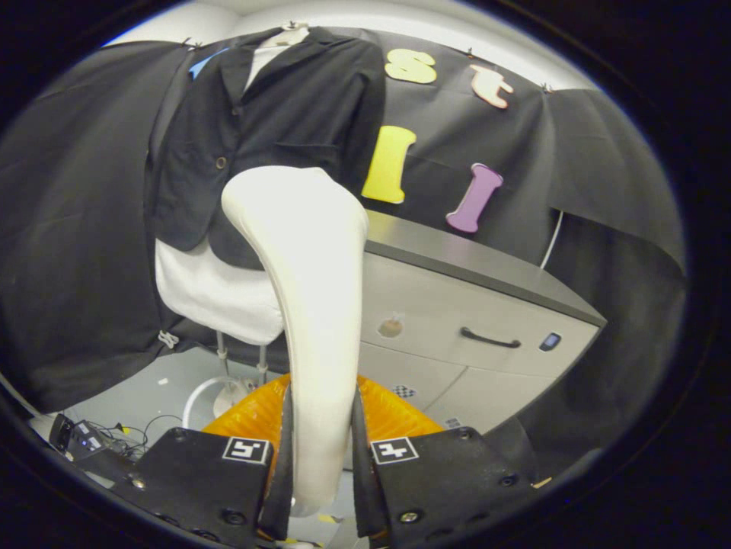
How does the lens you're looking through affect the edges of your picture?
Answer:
It's a wide fisheye view, so the scene looks curved and the edges fade to black.
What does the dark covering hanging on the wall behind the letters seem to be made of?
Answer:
Black fabric
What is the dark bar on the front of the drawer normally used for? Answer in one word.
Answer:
Pulling
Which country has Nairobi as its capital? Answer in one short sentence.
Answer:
Nairobi is the capital of Kenya.
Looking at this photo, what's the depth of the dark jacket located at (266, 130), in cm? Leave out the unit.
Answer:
31.7
